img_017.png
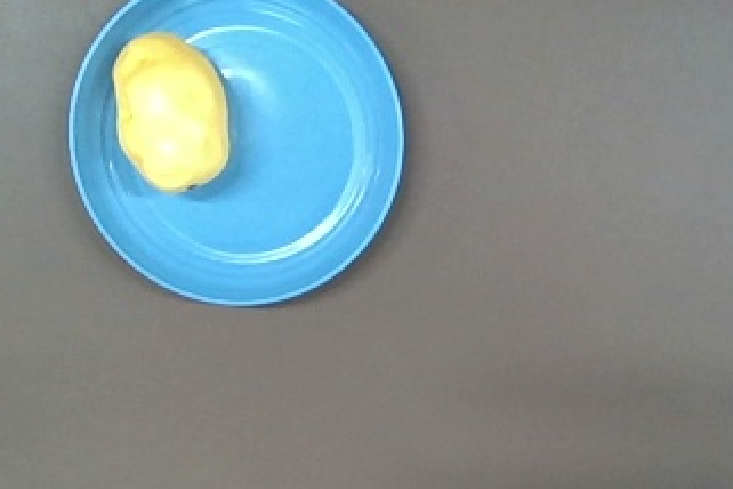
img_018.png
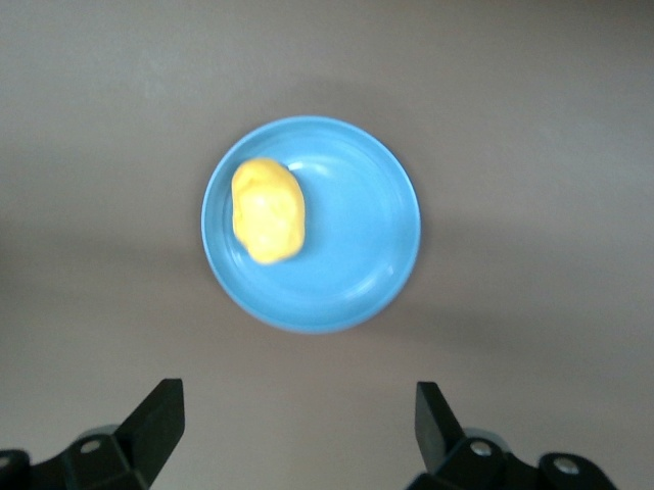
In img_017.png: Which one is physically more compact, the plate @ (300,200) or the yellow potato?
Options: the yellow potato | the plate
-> the yellow potato
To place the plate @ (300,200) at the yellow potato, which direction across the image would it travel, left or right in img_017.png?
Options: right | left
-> left
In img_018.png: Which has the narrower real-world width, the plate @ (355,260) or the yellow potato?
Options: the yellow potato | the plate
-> the yellow potato
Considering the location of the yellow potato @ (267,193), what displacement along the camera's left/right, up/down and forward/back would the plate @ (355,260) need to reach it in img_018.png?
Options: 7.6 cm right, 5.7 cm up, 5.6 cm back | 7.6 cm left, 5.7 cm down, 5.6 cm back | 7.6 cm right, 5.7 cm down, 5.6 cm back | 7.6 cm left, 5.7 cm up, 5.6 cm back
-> 7.6 cm left, 5.7 cm up, 5.6 cm back
